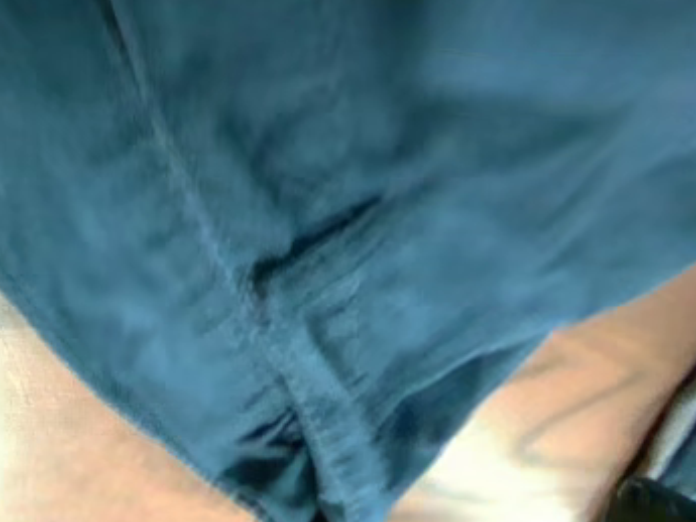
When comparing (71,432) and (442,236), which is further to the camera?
(442,236)

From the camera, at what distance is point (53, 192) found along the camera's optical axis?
0.116 metres

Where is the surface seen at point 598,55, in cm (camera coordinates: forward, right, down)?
(20.7, 7.6, -6.3)

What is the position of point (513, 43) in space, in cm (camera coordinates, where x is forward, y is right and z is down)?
(18.0, 4.4, -5.8)

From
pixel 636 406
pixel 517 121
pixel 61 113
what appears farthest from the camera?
pixel 636 406

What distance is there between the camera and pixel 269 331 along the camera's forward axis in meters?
0.164

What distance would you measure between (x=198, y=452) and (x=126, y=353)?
4.0 centimetres

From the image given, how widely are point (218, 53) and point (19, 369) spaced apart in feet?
0.244

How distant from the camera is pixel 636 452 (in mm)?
458

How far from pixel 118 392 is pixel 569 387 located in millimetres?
244

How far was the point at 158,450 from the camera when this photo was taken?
16.2cm

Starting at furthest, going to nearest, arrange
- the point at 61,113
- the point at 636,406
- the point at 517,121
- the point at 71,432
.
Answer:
the point at 636,406 > the point at 517,121 > the point at 71,432 > the point at 61,113

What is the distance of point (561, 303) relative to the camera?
26.4 centimetres

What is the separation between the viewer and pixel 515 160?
20.5 cm

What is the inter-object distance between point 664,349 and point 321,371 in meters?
0.282

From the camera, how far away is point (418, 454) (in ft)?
0.758

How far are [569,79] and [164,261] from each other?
0.448 feet

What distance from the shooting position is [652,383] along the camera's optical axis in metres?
0.409

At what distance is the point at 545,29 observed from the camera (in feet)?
0.610

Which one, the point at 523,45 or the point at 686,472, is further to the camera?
the point at 686,472

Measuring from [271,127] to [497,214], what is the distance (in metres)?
0.094

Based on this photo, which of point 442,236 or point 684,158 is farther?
point 684,158

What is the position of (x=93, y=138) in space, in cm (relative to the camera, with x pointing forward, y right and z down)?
(11.6, -4.6, -2.2)
